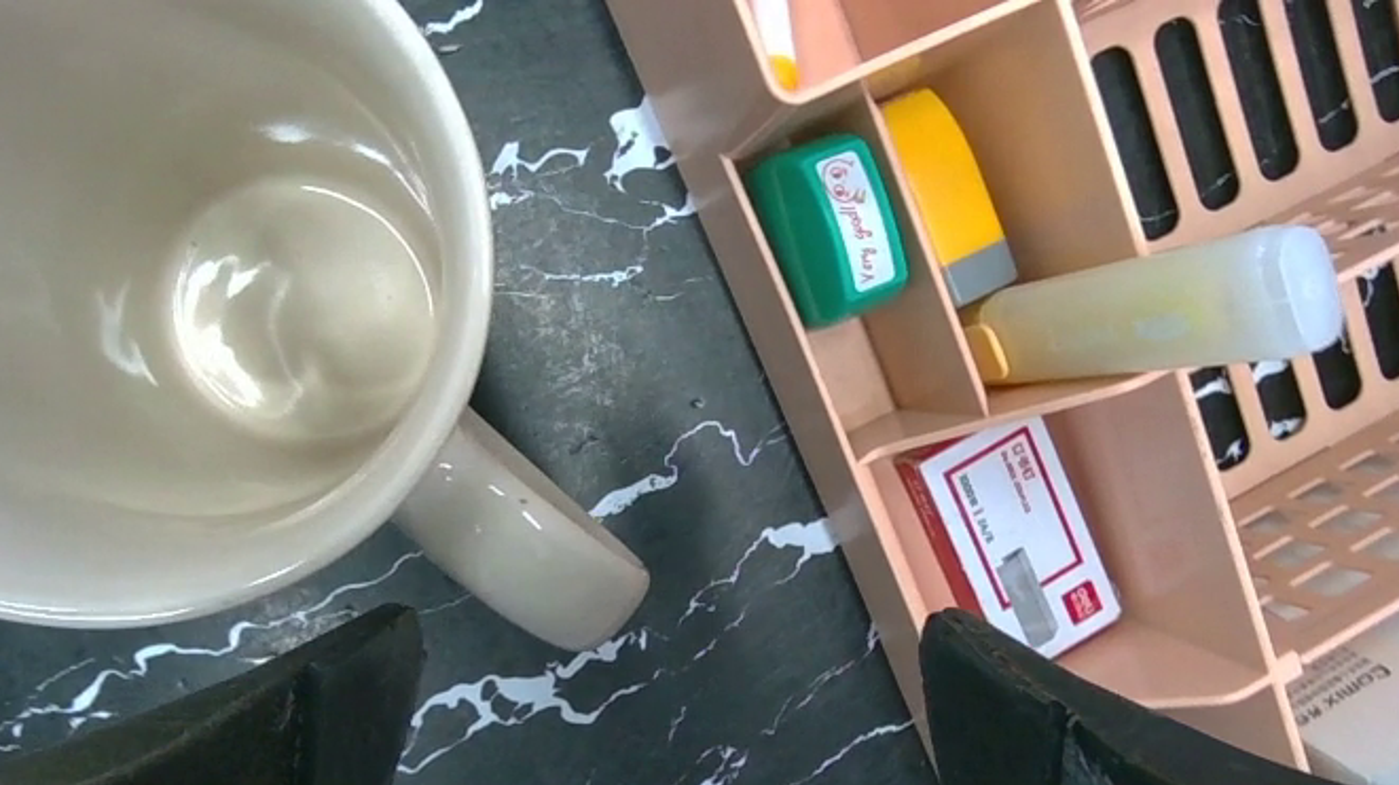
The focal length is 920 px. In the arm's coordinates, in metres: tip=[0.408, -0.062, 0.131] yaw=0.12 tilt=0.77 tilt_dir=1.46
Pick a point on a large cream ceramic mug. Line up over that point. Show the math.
Large cream ceramic mug: pixel (153, 242)
Going straight down, the gripper lands at: (656, 615)
Offset right in the image ≈ -0.097 m
Offset up in the image ≈ 0.071 m
Image right, in the arm's axes = (cos(yaw), sin(yaw)) = (cos(0.12), sin(0.12)) = (0.993, 0.120)
Image up, in the arm's axes = (-sin(yaw), cos(yaw)) = (-0.120, 0.993)
Move = offset right × image right + offset up × image up = -0.097 × (0.993, 0.120) + 0.071 × (-0.120, 0.993) = (-0.105, 0.059) m
Target = tip + move = (0.408, -0.062) + (-0.105, 0.059) = (0.303, -0.003) m
Distance to move = √((-0.105)² + 0.059²) = 0.120 m
Lined up before the move (within 0.02 m)? 0.120 ≥ 0.02, so no
